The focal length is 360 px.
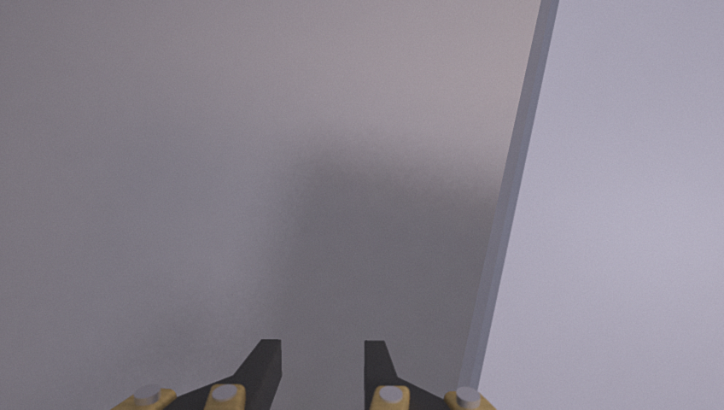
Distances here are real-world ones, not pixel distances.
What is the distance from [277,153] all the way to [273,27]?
1.073ft

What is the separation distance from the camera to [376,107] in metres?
0.81

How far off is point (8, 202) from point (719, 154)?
135.1 centimetres

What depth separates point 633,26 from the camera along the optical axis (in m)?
0.11

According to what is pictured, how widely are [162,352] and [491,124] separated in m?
0.87

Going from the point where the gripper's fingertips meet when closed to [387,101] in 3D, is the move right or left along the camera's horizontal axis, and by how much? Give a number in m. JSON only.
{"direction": "right", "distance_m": 0.067}

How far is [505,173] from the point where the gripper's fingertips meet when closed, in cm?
8.6

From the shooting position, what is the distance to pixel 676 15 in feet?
0.35

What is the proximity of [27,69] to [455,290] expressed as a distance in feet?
4.28

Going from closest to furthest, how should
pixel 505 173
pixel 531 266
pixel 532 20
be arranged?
1. pixel 531 266
2. pixel 505 173
3. pixel 532 20

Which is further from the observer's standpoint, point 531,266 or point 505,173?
point 505,173

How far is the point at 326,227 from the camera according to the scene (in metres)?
0.79

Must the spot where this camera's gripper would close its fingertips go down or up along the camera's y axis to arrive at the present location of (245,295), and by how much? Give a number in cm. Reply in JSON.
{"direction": "down", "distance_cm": 15.7}

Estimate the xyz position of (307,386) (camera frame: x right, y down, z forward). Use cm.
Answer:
(-11.0, 36.7, 73.7)

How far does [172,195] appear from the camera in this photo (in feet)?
2.87

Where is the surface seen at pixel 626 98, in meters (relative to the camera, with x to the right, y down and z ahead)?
(0.076, -0.031, 0.105)

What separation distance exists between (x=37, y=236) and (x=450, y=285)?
102.8 cm

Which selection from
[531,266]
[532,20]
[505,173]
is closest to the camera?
[531,266]

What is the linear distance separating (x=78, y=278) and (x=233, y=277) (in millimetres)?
411

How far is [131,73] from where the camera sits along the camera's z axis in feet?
3.16

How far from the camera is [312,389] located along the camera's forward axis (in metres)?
0.73

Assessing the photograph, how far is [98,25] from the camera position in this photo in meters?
1.02

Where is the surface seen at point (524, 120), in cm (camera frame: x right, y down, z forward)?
(5.1, -2.6, 11.4)

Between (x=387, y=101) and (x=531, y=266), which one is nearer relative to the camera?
(x=531, y=266)

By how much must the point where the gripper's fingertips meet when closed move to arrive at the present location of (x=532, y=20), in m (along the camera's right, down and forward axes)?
(0.376, -0.438, 0.683)

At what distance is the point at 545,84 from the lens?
0.362 feet

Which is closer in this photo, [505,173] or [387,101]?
[505,173]
